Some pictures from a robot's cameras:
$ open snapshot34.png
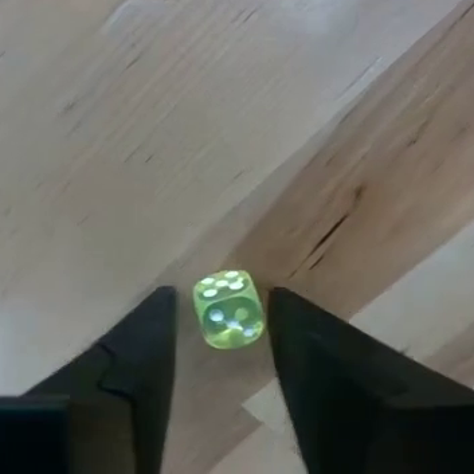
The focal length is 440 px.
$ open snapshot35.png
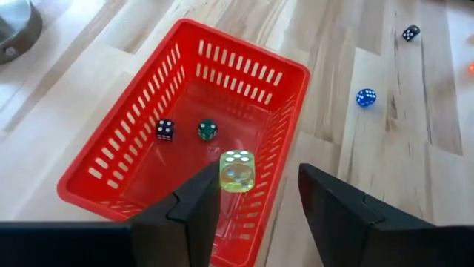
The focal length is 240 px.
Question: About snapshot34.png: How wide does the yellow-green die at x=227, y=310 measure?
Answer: 1.6 cm

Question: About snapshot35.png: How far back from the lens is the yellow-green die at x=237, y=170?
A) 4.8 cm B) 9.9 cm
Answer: B

